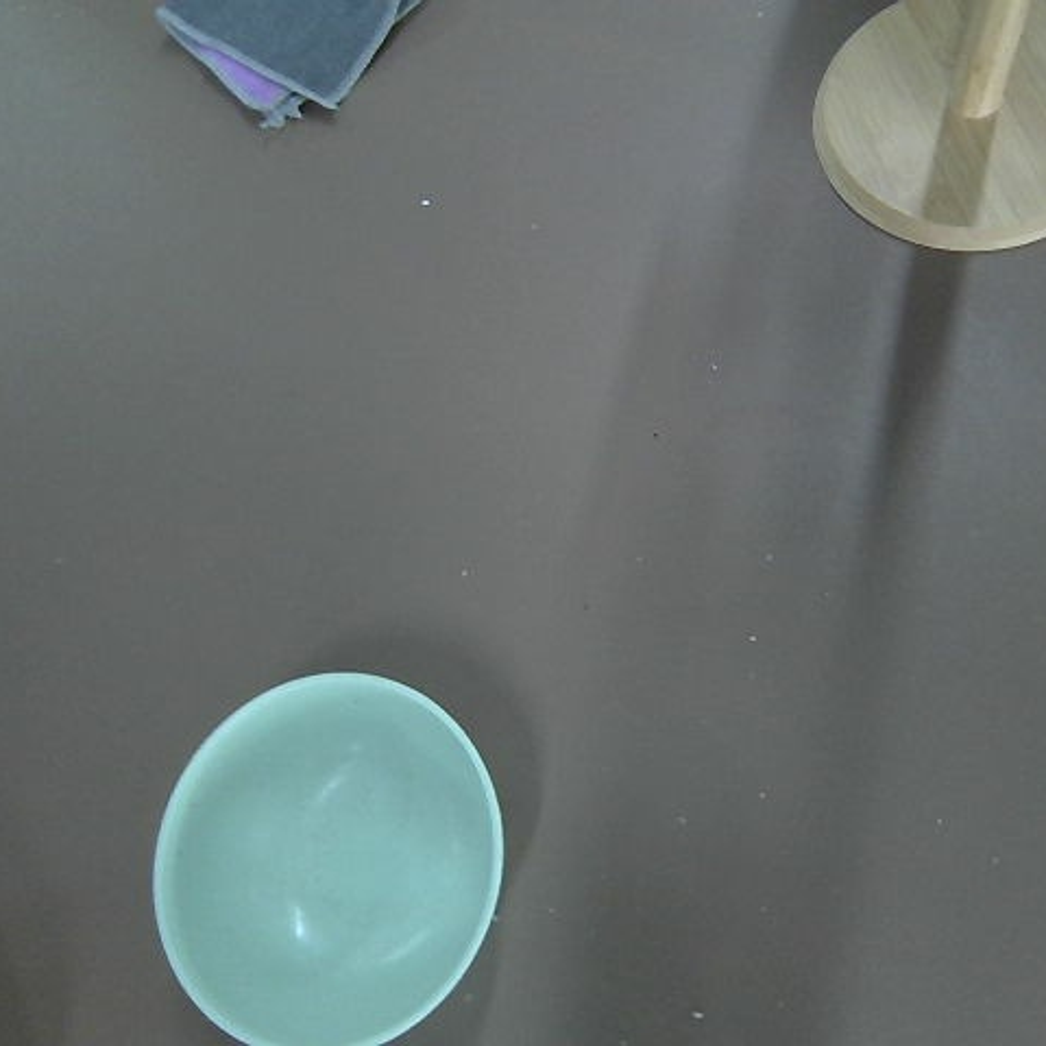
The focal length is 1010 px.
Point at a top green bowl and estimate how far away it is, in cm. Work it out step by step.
Pixel: (330, 848)
Edges: (155, 859), (502, 859)
Span in the image = 502 - 155 = 347 px
Physical span: about 13.5 cm
Depth = focal length * physical span / span in the image = 1010 * 13.5 / 347 = 39.3 cm
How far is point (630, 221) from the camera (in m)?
0.510
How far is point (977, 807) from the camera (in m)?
0.398
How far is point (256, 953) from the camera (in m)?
0.397
